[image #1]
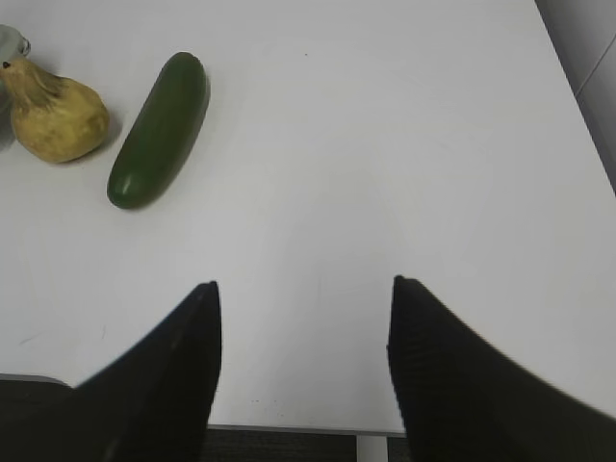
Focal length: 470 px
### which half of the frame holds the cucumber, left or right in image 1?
left

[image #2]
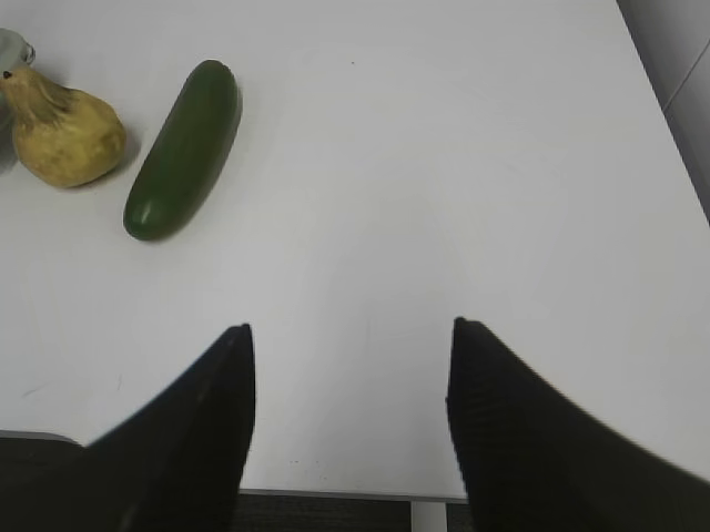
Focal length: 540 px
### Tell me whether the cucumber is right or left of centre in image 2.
left

